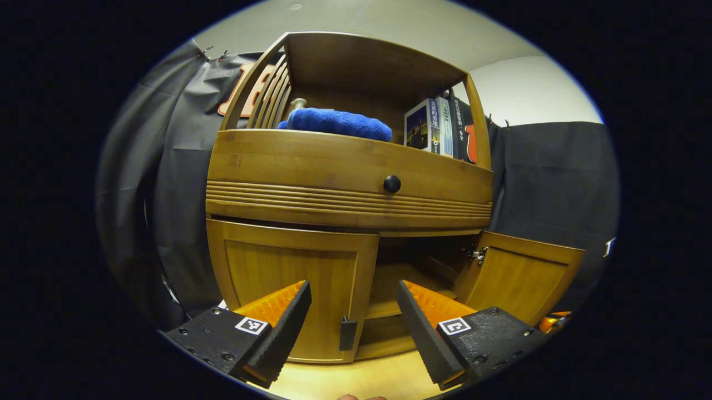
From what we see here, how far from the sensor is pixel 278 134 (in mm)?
201

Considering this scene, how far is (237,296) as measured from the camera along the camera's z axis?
8.43 inches

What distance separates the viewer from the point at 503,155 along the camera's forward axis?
0.64 m

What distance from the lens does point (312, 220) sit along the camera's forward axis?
222 mm

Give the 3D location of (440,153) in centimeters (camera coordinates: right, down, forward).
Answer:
(20.1, -13.2, 37.2)

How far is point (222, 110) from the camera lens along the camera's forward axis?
42.3 centimetres

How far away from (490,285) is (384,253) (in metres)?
0.39

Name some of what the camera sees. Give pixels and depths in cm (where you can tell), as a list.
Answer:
- bottle (296, 104): 41.5 cm
- cabinet (520, 278)
- light wooden tabletop (356, 378)
- black knob (392, 183): 23.1 cm

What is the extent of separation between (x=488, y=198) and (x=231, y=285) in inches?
19.99

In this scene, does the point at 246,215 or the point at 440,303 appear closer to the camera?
the point at 440,303

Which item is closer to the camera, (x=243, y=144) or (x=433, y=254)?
(x=243, y=144)

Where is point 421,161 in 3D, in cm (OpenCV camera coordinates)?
(10.1, -7.0, 24.9)

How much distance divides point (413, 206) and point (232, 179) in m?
0.26

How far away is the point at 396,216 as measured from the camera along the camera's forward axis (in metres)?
0.25

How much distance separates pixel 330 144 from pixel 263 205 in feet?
0.41

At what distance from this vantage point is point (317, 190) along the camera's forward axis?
21.9cm

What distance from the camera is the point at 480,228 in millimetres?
297
